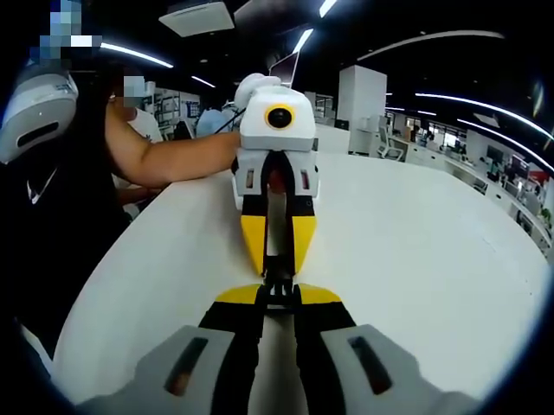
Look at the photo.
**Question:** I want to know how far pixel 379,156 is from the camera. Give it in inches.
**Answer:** around 114.1 inches

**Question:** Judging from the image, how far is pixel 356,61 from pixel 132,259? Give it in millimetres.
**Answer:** around 5347 millimetres

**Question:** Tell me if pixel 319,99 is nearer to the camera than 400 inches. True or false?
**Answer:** true

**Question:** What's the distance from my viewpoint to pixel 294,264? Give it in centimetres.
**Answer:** around 13.7 centimetres

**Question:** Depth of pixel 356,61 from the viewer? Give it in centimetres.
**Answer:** around 323.4 centimetres

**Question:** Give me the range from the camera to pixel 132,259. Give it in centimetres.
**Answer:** around 13.7 centimetres

